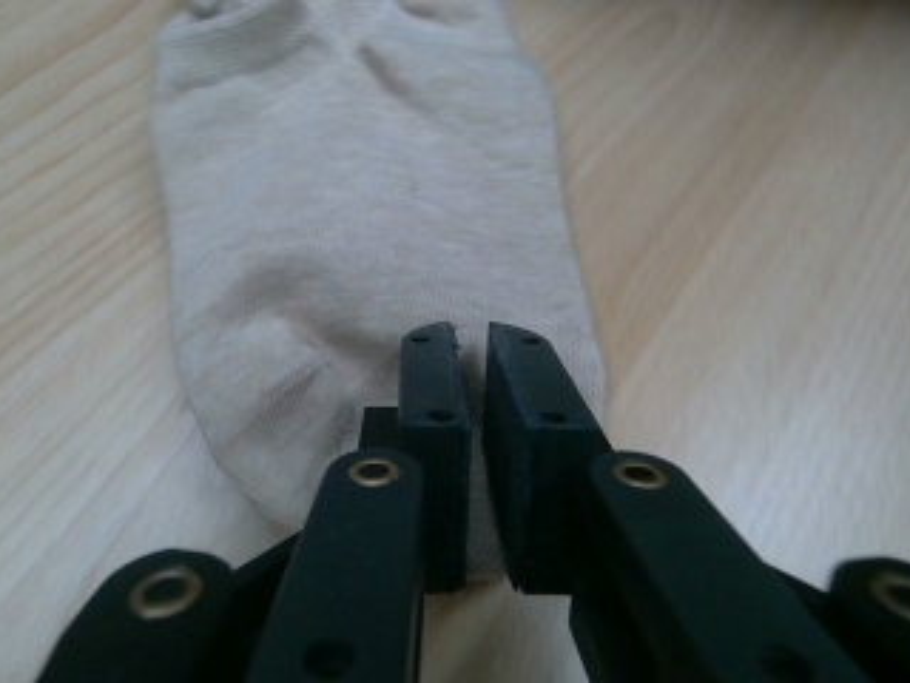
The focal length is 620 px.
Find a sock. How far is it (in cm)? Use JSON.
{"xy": [356, 138], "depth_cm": 12.7}
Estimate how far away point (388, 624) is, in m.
0.049
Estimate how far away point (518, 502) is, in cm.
7.5
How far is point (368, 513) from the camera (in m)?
0.062
